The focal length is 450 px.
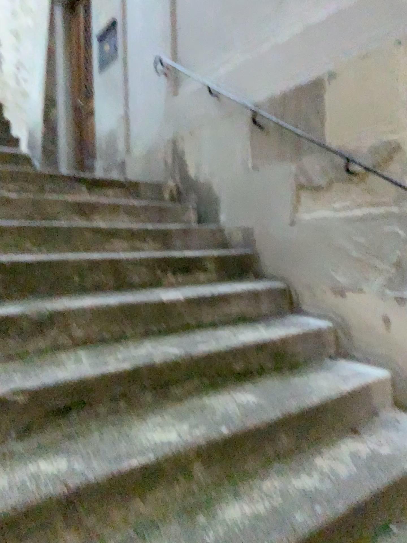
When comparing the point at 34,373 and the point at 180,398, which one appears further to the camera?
the point at 180,398

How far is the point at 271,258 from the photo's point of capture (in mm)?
2520

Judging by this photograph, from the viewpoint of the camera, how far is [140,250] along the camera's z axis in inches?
96.4

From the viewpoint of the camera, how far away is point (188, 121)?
3182mm

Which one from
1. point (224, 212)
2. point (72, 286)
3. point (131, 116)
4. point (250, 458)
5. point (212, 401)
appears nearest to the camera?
point (250, 458)

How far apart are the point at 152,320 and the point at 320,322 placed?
85 cm

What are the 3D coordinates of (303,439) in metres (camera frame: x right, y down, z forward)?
(0.35, 0.60, 1.56)

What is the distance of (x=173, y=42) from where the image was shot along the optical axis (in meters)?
3.47

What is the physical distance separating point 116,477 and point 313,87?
192 centimetres

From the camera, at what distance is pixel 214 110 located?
2924 mm

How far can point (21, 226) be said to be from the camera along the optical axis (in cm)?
222

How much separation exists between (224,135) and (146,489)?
217cm

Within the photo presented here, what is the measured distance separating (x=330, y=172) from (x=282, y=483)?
1.41 meters

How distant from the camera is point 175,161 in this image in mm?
3314

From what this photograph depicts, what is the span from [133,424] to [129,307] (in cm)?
63

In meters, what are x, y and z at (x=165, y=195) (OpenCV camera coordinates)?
(-0.26, -0.49, 3.18)

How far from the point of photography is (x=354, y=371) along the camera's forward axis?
195cm

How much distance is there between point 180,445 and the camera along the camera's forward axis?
4.30 ft

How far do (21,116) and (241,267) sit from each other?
2340 mm

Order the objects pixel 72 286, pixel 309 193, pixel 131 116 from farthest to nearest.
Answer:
pixel 131 116 → pixel 309 193 → pixel 72 286

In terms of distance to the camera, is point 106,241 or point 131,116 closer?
point 106,241

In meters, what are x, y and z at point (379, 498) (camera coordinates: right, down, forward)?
(0.55, 0.72, 1.41)

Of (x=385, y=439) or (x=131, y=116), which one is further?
(x=131, y=116)
